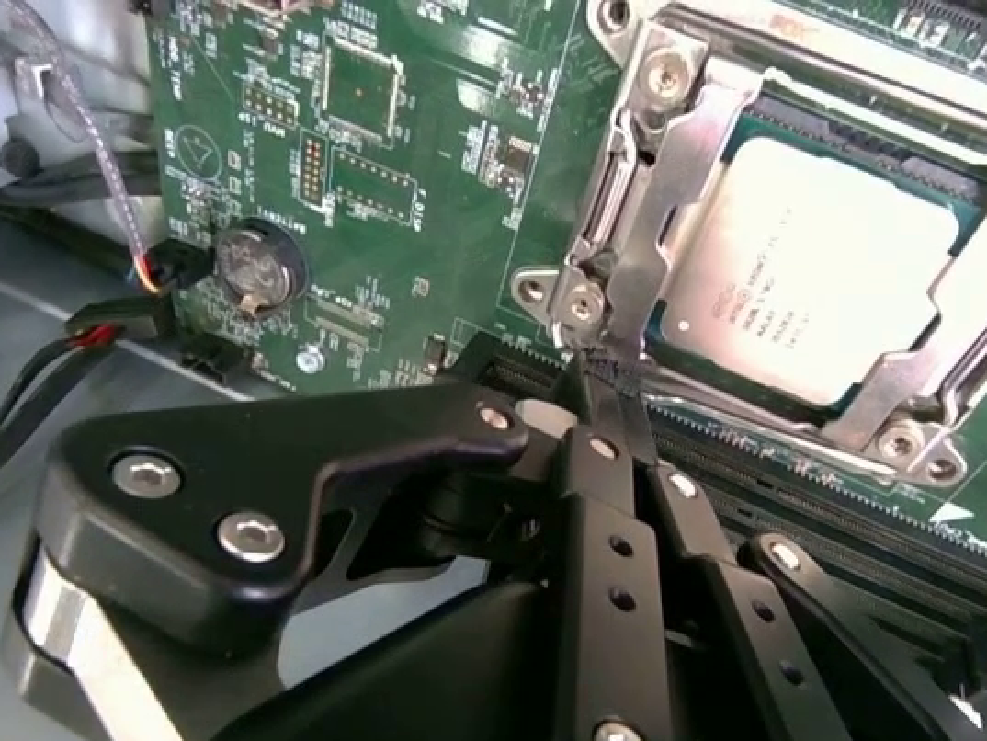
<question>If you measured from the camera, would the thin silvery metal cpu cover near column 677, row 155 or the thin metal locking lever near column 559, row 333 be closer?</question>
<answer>thin silvery metal cpu cover</answer>
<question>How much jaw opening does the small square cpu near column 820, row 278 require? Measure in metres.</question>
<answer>0.044</answer>
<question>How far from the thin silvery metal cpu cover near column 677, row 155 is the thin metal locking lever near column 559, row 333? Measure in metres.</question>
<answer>0.051</answer>
